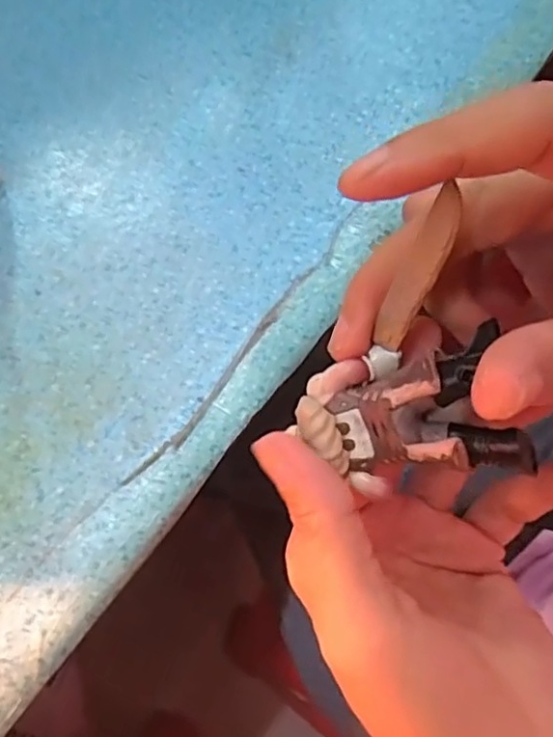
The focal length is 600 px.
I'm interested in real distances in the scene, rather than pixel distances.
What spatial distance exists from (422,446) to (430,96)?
0.212 m

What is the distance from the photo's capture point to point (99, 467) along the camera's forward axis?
22.6cm

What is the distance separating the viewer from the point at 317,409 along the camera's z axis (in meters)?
0.160

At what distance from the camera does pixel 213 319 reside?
251mm

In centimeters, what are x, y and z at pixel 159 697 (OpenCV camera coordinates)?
(-16.6, 45.8, 84.8)

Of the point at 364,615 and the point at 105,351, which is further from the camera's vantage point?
the point at 105,351

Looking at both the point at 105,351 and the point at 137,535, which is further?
the point at 105,351

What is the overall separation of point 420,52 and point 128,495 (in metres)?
0.255

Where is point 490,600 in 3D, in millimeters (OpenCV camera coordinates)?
(61, 68, 190)

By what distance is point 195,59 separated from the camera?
298 millimetres

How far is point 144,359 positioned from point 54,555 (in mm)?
82

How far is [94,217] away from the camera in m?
0.263

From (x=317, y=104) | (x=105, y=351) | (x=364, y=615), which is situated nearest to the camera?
(x=364, y=615)

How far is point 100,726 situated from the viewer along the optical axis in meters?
0.801

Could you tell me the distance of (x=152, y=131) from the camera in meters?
0.282

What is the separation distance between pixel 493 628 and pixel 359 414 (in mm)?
74

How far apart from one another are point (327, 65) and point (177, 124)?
8.2cm

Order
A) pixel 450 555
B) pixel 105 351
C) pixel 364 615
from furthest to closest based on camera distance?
1. pixel 105 351
2. pixel 450 555
3. pixel 364 615

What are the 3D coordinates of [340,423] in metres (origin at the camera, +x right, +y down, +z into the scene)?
(0.016, 0.014, 0.160)

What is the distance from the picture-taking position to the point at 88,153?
0.898 feet

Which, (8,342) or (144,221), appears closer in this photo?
(8,342)

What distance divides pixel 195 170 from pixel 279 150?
4.1 cm

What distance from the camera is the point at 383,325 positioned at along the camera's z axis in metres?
0.160
